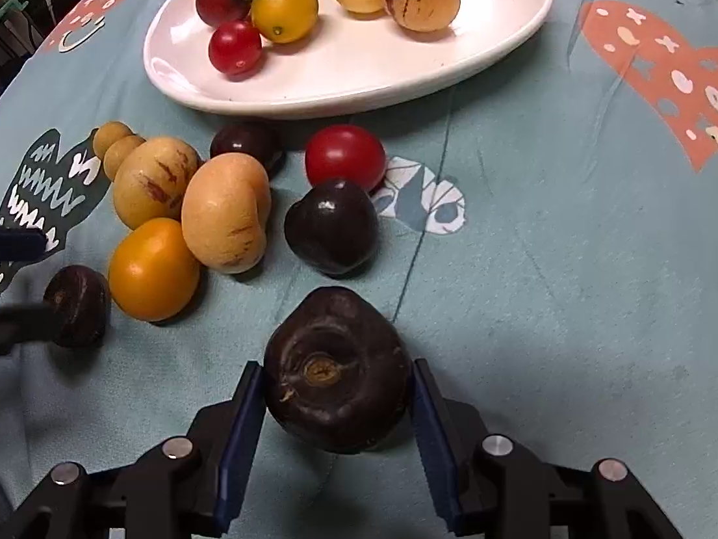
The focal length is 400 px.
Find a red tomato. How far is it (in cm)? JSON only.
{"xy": [349, 151], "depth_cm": 14.4}
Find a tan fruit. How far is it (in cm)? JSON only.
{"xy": [151, 181], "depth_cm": 14.8}
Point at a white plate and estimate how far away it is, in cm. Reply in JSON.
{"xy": [357, 64], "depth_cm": 18.6}
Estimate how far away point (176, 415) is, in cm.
14.1
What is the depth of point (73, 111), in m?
0.245
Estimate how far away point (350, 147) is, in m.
0.144
